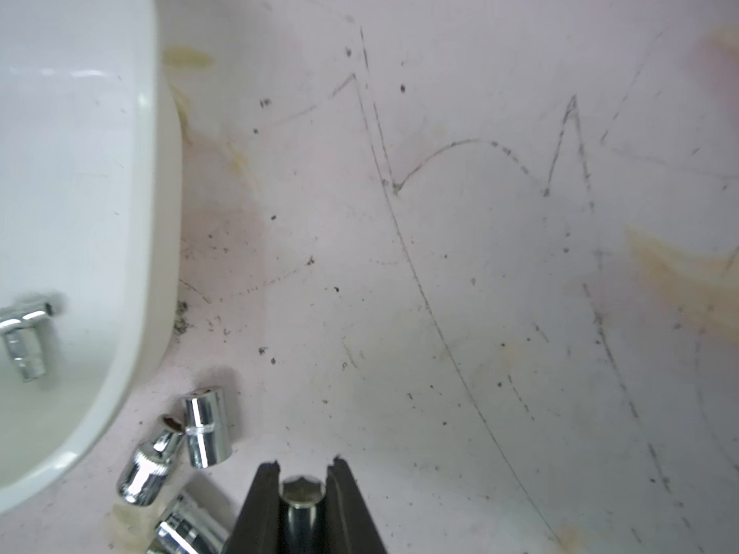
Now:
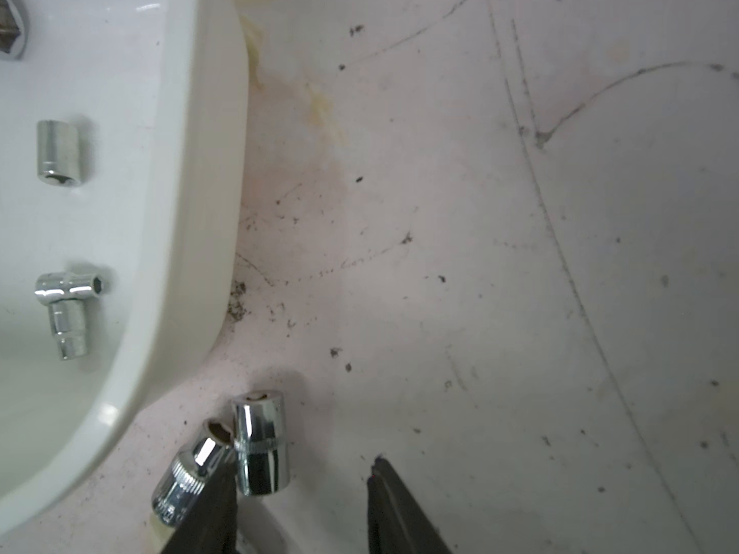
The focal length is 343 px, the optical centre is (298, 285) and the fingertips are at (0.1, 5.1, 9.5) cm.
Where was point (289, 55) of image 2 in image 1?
[213, 119]
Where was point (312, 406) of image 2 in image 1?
[246, 393]
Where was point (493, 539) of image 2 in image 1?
[380, 470]
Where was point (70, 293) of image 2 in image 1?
[26, 321]
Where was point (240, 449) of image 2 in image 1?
[191, 434]
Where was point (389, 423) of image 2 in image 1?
[304, 399]
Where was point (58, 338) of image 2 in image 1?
[16, 363]
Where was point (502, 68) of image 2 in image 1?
[369, 138]
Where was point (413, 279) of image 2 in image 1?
[316, 290]
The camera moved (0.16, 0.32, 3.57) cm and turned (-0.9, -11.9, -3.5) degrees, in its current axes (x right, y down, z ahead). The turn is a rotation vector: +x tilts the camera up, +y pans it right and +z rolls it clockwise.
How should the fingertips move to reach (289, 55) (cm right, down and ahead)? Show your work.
Same point in image 1: (213, 119)
Lens distortion: small
Corrected for the turn = (213, 119) rotated by (0.9, 11.9, 3.5) degrees = (296, 114)
Disparity in y = 114 - 55 = 59 px
Pixels from centre = 114 - 285 = -171 px
Depth = (focal length · move down - pixels from centre · move ahead) / disparity = (343 · 0.32 - (-171) · 3.57) / 59 = (109.76 - (-610.47)) / 59 = 720.23 / 59 = 12.2 cm
Right of the camera ≈ -0.3 cm
Down from the camera ≈ -7.6 cm
Offset = (right, down, depth) - fingertips = (-0.3, -7.6, 12.2) - (0.1, 5.1, 9.5) = (-0.4, -12.7, 2.7) cm
Between the fingers? no
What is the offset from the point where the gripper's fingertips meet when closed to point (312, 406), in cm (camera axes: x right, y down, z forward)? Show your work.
Same point in image 1: (246, 393)
Lens distortion: small, but non-square pixels can throw off triangulation
Estimated depth ≈ 11.6 cm
Right of the camera ≈ 0.5 cm
Down from the camera ≈ 3.8 cm
Offset = (right, down, depth) - fingertips = (0.5, 3.8, 11.6) - (0.1, 5.1, 9.5) = (0.4, -1.3, 2.1) cm
Between the fingers? no
